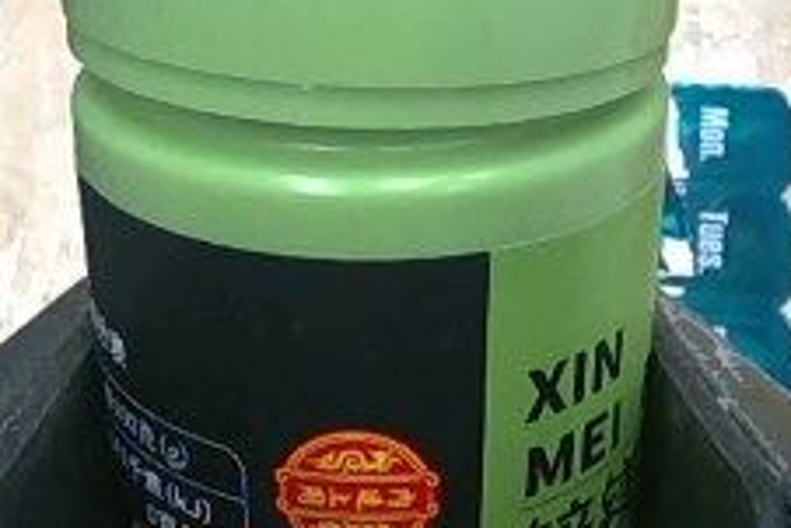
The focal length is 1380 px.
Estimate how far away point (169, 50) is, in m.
0.094
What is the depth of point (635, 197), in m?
0.106
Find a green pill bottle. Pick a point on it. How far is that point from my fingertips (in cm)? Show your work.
Where the fingertips would meet: at (378, 312), depth: about 14.9 cm
Green pill bottle: at (376, 5), depth: about 8.9 cm
Forward = object depth - fingertip depth = 8.9 - 14.9 = -6.0 cm
Right of the fingertips: about 0.0 cm
Down from the fingertips: about -2.7 cm
Distance = sqrt(forward^2 + right^2 + down^2) = sqrt((-6.0)^2 + 0.0^2 + (-2.7)^2) = 6.6 cm
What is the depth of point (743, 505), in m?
0.094
